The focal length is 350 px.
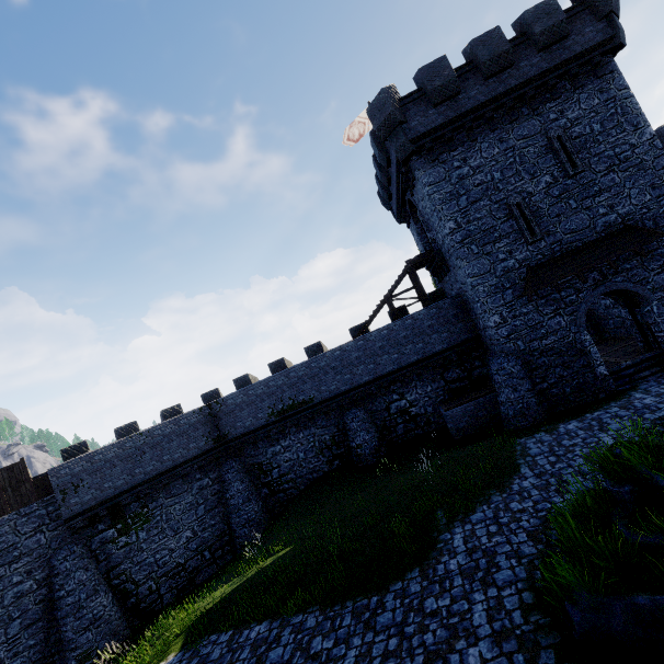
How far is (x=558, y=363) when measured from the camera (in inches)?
613

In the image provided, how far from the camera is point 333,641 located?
7.89 m

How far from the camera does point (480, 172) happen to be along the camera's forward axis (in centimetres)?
1646

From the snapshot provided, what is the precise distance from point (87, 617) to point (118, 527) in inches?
143

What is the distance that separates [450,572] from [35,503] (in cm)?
1954

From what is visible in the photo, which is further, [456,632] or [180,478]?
[180,478]

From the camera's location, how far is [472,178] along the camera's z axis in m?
16.5

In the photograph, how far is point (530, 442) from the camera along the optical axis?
1319cm

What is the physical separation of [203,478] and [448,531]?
16075 millimetres

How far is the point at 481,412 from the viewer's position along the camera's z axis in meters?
17.4

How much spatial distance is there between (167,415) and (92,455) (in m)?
6.27

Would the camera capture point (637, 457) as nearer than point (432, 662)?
No

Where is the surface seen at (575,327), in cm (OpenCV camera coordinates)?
(1101, -23, 1563)

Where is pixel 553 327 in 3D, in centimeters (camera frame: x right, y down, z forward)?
(1012, -23, 1579)

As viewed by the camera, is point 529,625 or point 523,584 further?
point 523,584

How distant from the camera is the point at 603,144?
15.5 meters

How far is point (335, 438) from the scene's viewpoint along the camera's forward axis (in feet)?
69.4

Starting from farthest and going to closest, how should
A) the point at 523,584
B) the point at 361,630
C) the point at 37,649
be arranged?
the point at 37,649 > the point at 361,630 > the point at 523,584

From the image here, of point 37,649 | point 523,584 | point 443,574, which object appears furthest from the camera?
point 37,649

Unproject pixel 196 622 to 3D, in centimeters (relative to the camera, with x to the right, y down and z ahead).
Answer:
(-415, 893, 1097)

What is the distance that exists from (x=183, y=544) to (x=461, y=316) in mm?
20054

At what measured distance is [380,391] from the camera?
2073 cm

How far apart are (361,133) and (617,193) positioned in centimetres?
1555
